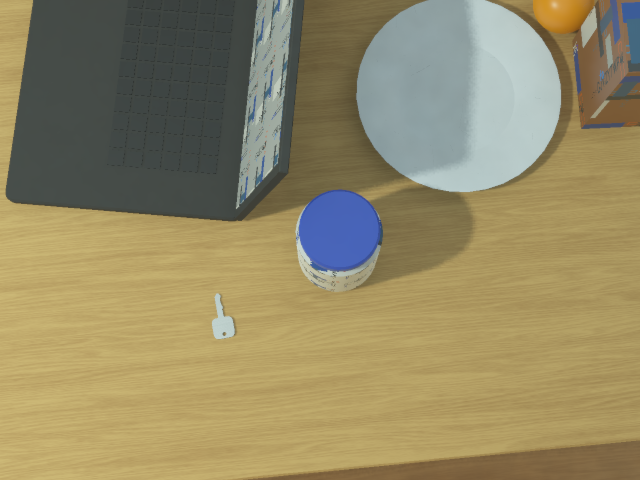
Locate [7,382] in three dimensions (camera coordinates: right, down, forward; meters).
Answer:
(-0.309, 0.141, 1.052)

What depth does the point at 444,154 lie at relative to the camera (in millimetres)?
1090

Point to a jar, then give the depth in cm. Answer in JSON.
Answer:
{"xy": [338, 240], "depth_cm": 95.1}

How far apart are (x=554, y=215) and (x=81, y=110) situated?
49.6 centimetres

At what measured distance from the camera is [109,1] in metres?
1.114

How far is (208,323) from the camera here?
106.3 cm

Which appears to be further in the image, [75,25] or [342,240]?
[75,25]

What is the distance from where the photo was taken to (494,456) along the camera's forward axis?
1894 mm

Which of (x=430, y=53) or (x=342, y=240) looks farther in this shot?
(x=430, y=53)

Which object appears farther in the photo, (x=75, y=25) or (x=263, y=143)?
(x=75, y=25)

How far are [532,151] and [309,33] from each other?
0.264 meters

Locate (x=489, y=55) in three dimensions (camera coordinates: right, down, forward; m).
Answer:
(0.177, -0.193, 1.112)

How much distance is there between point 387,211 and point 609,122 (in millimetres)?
243

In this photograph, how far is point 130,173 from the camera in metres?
1.079

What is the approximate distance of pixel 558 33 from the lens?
1.101 m

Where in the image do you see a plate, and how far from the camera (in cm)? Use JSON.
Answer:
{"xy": [458, 94], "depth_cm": 110.4}

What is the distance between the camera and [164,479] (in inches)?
40.71

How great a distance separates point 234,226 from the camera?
1.081 meters

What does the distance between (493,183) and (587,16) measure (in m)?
0.196
